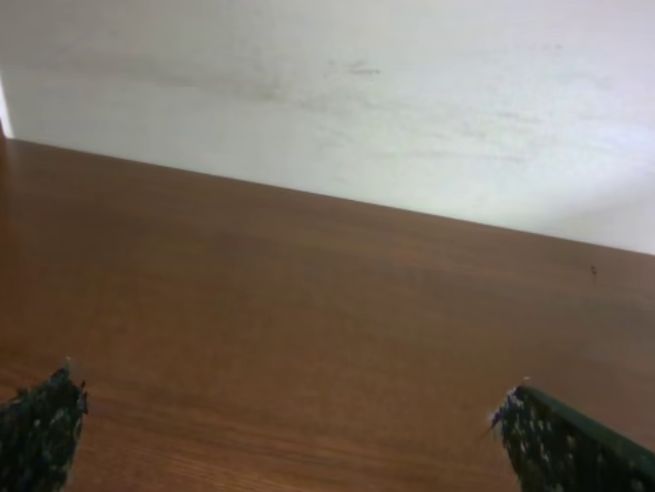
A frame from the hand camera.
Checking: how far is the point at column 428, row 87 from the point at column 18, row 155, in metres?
0.563
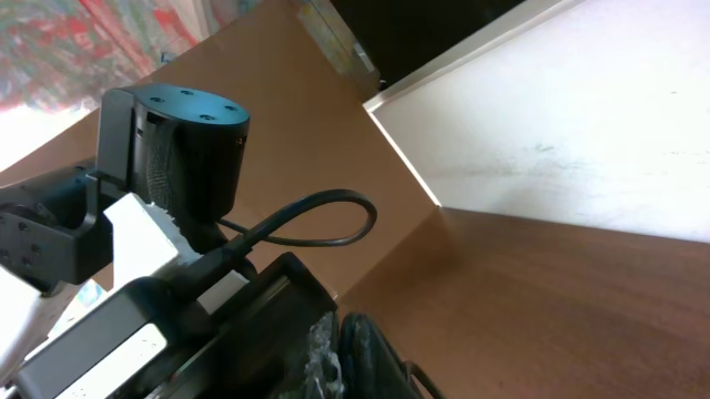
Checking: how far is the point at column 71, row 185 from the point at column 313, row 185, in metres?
0.782
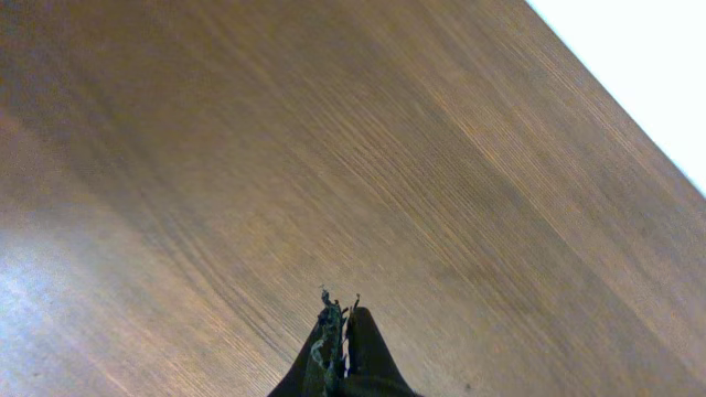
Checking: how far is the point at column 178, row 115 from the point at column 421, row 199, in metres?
0.233
